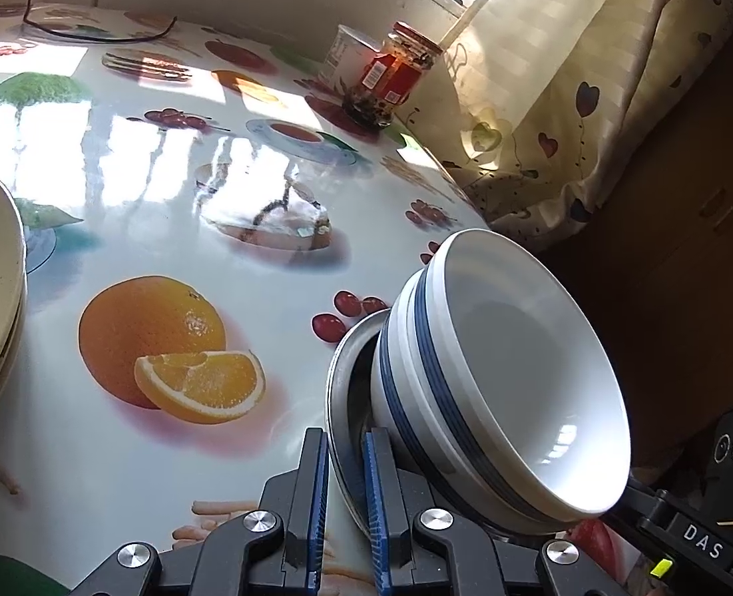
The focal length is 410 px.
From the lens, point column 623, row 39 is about 46.1 centimeters away.
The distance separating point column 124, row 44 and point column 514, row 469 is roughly 46.9 centimeters.
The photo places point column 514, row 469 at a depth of 8.8 centimeters.
